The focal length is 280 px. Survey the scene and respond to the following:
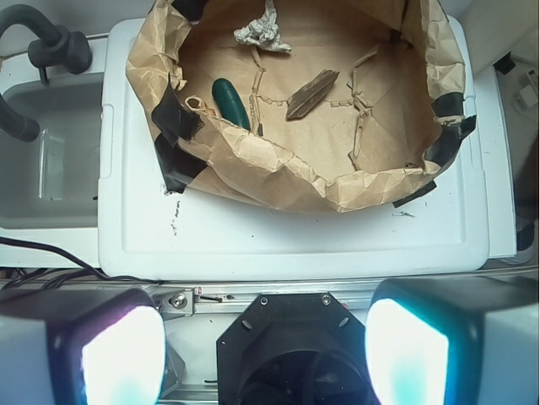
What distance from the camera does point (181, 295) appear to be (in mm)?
279

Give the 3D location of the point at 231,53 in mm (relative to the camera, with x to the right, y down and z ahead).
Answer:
(-27, -164, 293)

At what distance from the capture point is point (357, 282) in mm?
276

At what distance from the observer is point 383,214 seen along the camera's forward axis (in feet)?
0.92

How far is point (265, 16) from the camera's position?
27.0 cm

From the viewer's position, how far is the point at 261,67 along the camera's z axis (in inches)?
11.41

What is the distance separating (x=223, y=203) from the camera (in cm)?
28.2

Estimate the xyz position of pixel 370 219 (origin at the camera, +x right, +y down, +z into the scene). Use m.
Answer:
(0.116, 0.013, 0.279)

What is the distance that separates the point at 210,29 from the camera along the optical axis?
28.8 cm

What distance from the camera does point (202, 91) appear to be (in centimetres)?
29.0

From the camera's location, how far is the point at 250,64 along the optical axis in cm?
29.2

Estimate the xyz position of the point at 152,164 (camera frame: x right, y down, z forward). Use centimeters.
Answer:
(-10.8, -4.3, 28.6)
